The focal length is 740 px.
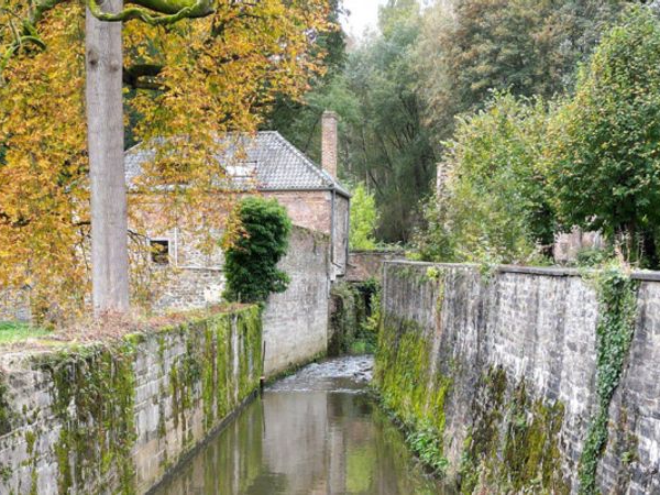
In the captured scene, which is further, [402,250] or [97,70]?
[402,250]

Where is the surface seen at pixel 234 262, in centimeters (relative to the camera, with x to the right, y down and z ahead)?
(-259, 40, 1992)

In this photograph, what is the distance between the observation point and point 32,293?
38.8 ft

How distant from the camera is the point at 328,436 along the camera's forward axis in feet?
48.2

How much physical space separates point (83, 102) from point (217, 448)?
6.41 m

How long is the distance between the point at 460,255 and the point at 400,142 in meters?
28.7

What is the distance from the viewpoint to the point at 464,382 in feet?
38.3

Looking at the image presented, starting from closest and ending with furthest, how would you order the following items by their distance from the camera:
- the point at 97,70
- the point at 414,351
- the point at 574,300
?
1. the point at 574,300
2. the point at 97,70
3. the point at 414,351

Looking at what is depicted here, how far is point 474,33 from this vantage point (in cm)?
3150

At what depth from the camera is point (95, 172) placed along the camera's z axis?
34.1 ft

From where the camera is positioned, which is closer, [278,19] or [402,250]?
[278,19]

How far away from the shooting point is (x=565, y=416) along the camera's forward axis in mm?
7766

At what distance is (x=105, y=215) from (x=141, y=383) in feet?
8.41

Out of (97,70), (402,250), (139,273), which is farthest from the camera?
(402,250)

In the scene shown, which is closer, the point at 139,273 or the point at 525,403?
the point at 525,403

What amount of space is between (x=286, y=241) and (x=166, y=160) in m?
8.16

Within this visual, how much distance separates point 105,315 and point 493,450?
5.26 m

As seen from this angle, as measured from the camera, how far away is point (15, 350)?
6667 mm

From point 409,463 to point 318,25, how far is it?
7.37m

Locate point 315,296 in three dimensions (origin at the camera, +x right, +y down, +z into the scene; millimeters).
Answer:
(-530, 1712, 25835)

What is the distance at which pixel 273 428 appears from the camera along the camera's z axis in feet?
49.9

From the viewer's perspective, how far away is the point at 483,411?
34.2ft

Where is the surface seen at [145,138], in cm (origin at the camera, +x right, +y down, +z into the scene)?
(-311, -185, 1229)
